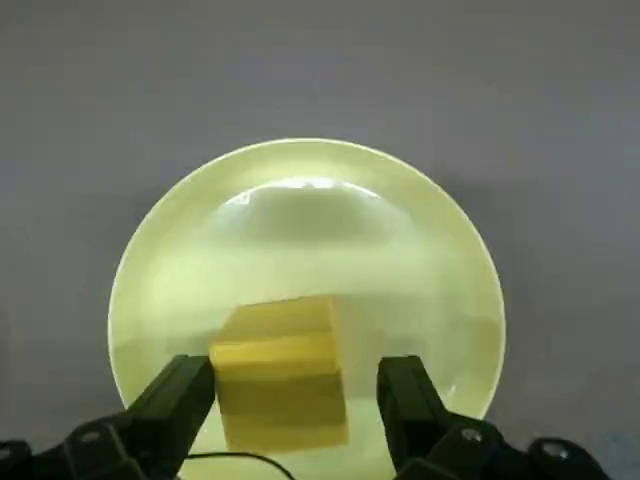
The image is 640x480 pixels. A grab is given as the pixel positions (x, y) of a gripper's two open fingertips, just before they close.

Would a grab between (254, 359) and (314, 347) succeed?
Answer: No

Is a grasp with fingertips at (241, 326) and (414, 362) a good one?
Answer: No

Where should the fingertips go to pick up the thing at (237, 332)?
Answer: [[208, 375], [364, 353]]

